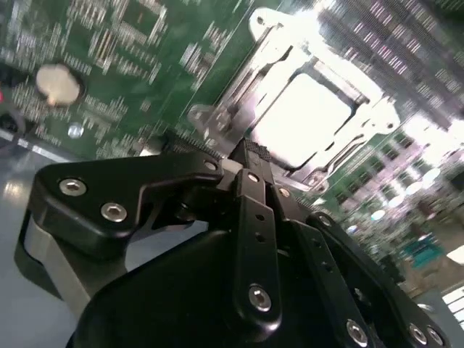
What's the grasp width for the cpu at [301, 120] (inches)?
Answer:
About 1.8 inches.
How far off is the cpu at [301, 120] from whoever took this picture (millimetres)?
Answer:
About 155 millimetres.
